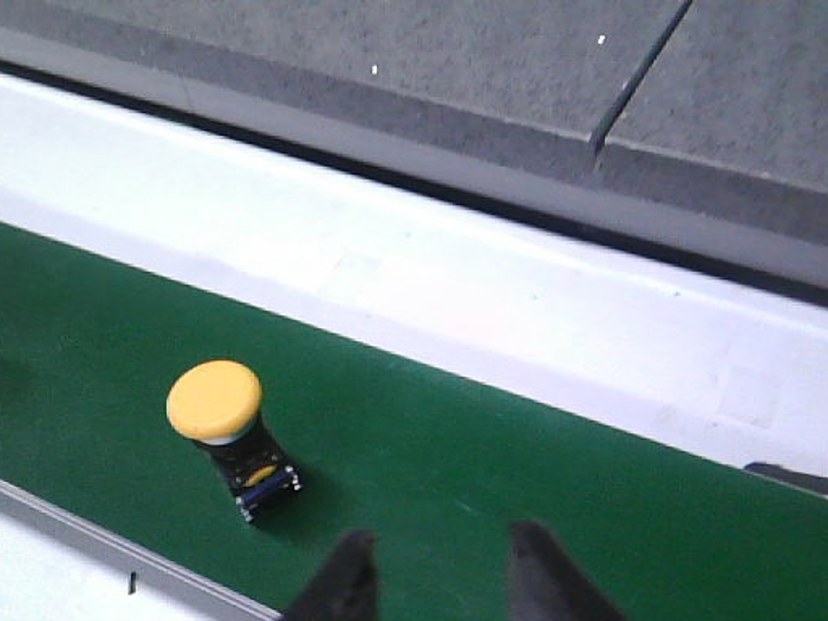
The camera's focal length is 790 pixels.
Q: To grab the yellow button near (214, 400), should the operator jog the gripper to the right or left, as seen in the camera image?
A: left
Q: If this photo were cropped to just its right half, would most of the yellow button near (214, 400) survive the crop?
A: no
